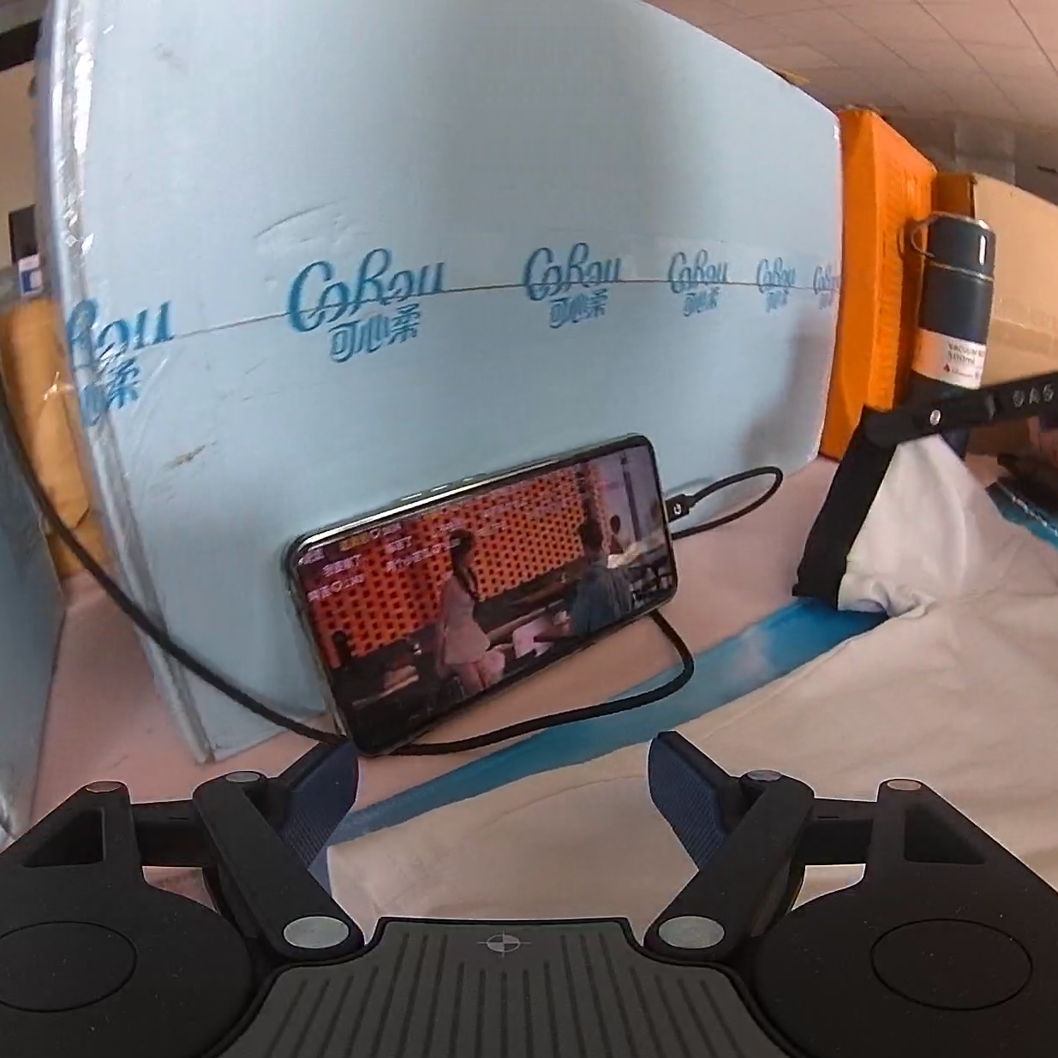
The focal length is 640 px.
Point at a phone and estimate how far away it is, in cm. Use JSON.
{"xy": [444, 597], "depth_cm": 20.6}
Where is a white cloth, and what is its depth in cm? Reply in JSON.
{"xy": [1015, 686], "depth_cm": 19.8}
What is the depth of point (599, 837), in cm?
15.3
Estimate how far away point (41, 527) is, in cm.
26.2
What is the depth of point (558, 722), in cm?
20.9
